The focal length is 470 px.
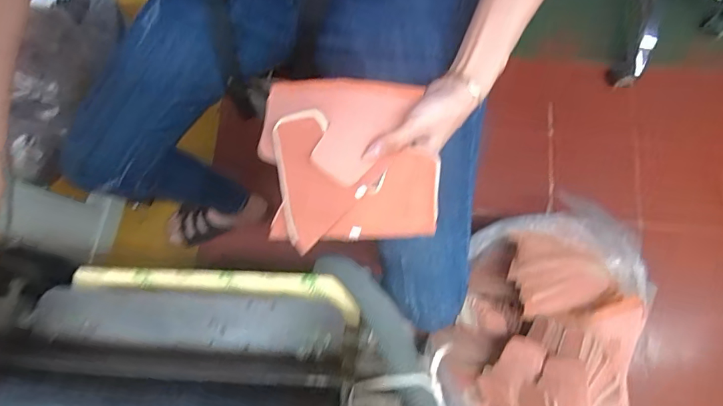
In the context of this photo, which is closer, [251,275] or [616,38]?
[251,275]

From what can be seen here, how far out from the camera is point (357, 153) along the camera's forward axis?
0.44 metres

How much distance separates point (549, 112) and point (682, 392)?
65.7cm

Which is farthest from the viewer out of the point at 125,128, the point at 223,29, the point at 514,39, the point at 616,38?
the point at 616,38

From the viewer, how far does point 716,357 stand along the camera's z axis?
96.5cm

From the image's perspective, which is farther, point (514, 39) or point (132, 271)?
point (132, 271)

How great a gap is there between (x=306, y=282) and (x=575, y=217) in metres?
0.53

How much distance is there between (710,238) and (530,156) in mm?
432

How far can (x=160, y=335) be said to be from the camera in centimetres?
44.3

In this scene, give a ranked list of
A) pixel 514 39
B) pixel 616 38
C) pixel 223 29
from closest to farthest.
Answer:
pixel 514 39
pixel 223 29
pixel 616 38

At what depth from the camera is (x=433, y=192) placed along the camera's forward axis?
0.44 m

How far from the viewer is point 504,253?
0.89 metres

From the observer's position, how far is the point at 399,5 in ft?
1.56

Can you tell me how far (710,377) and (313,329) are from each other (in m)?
0.95

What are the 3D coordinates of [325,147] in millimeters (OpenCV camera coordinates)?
(-34, -53, 440)

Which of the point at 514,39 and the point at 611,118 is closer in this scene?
the point at 514,39

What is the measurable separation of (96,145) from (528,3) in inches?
20.92

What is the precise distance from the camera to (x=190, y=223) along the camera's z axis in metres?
1.02

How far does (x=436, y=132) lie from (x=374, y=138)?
0.06m

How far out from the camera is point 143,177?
25.65 inches

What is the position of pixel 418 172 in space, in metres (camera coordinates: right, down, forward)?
(0.054, -0.029, 0.443)

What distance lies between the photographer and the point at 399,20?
0.48 m

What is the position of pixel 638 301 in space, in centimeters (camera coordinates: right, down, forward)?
(44.0, 15.7, 73.9)
